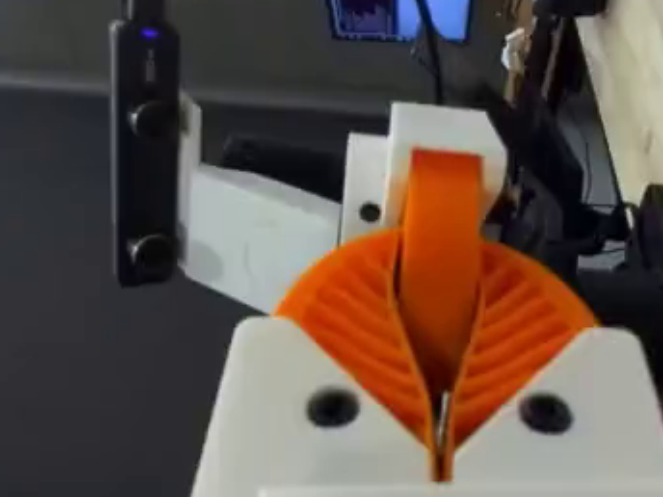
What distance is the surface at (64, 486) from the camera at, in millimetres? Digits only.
2027
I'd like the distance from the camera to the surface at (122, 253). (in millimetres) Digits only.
344
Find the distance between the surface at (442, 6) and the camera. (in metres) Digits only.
1.637
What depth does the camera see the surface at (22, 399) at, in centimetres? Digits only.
222.3
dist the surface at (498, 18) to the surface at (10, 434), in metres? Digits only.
1.883
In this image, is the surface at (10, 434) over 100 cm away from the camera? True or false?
True
